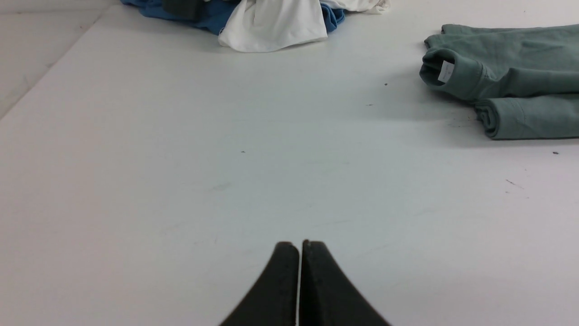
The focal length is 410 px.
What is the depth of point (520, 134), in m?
0.35
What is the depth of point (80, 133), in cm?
40.9
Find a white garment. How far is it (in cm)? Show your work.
Pixel: (270, 25)
Edges: (225, 26), (325, 26)
Size in pixels = 325 − 225 = 100 px
Physical size ≈ 13.0 cm
Distance from the camera = focal length × physical size ÷ size in pixels = 410 × 13.0 ÷ 100 = 53.3 cm
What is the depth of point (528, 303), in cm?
24.4
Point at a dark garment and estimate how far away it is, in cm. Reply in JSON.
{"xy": [515, 73], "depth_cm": 37.0}
